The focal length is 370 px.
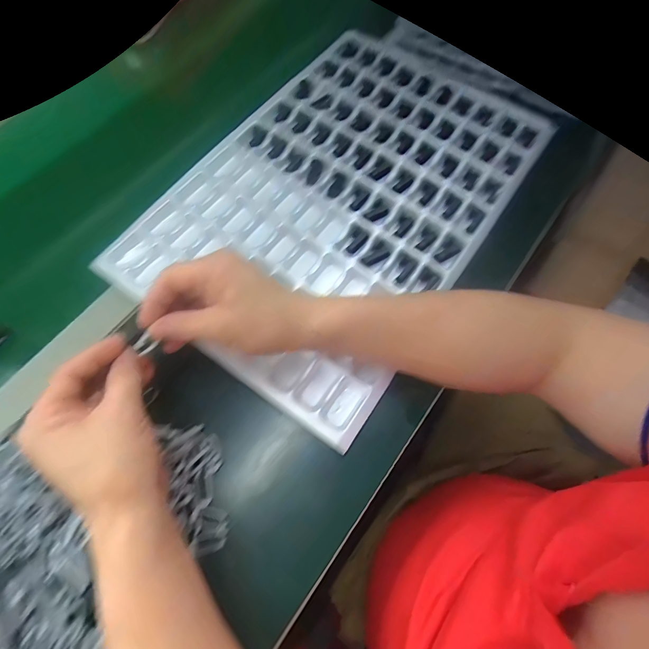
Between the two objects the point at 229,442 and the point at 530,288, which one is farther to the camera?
the point at 530,288

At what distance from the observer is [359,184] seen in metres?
0.425

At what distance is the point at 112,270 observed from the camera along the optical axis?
0.382 m

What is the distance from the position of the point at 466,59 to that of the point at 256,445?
50.8 cm

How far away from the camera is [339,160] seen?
17.38 inches

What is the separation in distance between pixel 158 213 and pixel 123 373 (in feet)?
0.726

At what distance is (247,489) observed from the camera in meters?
0.332

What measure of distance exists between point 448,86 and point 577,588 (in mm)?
516

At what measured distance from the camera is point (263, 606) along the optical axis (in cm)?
29.7

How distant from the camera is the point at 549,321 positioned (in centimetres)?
30.8

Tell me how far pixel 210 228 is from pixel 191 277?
0.154 m

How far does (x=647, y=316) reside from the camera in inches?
39.86

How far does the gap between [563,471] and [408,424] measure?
9.83 inches

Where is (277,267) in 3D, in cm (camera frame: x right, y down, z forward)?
(-5.0, -6.1, 39.3)

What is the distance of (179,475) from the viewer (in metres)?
0.325

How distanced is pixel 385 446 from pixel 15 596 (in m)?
0.316

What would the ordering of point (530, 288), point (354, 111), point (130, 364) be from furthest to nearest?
point (530, 288)
point (354, 111)
point (130, 364)

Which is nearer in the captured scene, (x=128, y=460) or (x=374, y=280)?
(x=128, y=460)

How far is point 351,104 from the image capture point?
1.541ft

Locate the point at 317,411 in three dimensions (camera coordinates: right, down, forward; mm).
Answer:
(-7, 80, 342)

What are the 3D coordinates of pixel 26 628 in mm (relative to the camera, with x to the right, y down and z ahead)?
(-228, 232, 284)

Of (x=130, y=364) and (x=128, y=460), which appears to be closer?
(x=128, y=460)

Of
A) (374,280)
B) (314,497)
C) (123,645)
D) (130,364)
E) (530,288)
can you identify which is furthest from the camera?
(530,288)
